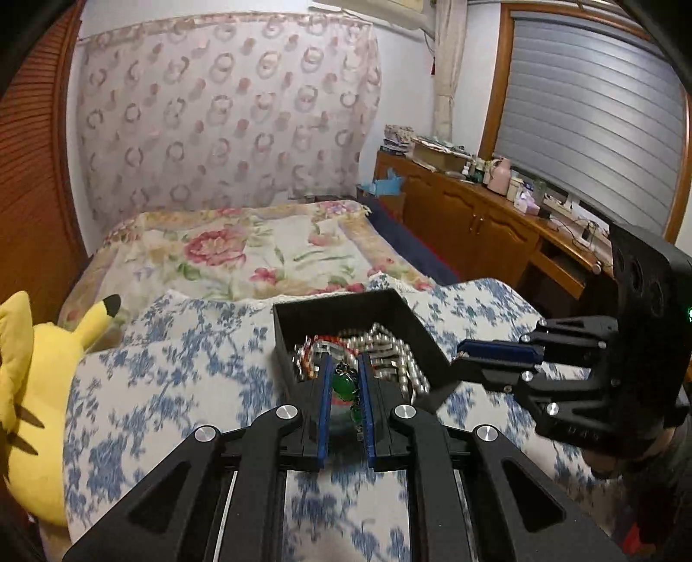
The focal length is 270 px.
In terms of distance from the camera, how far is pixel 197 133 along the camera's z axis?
53.40 inches

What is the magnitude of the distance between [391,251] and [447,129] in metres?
1.432

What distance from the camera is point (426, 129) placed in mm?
1968

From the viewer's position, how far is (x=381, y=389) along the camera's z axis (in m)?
0.095

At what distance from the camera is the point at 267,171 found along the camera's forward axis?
1.781 meters

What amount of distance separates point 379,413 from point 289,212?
4.198 ft

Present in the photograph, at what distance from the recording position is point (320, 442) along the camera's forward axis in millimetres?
70

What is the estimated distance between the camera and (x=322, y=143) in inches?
70.93

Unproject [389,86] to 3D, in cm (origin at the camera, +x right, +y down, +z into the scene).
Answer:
(36.0, -171.2, 168.0)

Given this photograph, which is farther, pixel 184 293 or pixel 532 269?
pixel 532 269

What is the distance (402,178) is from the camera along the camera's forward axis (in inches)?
72.31

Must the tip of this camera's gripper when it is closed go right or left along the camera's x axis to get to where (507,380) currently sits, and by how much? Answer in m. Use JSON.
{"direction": "right", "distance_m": 0.092}

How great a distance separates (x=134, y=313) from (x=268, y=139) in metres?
1.579

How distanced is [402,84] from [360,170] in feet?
2.949

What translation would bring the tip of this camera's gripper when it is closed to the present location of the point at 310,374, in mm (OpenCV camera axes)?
(-29, 32, 83)

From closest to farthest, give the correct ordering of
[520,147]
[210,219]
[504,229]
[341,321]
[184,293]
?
1. [341,321]
2. [184,293]
3. [210,219]
4. [504,229]
5. [520,147]

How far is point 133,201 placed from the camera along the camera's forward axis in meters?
1.377

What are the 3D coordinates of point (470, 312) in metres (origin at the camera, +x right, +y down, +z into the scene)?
(0.183, 0.026, 0.360)

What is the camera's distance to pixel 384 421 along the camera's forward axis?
0.257 ft

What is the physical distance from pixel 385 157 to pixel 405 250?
130.1 cm

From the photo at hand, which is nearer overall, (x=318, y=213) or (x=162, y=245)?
(x=162, y=245)

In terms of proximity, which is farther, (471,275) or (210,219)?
(471,275)

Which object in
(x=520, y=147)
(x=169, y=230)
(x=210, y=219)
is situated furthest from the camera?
(x=520, y=147)

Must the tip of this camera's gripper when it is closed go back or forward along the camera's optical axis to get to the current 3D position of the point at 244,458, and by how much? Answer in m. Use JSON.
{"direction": "back", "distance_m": 0.073}

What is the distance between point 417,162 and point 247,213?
49.57 inches

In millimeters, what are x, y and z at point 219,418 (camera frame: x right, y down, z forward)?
(-109, 108, 195)

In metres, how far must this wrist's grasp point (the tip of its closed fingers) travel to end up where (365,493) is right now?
0.125
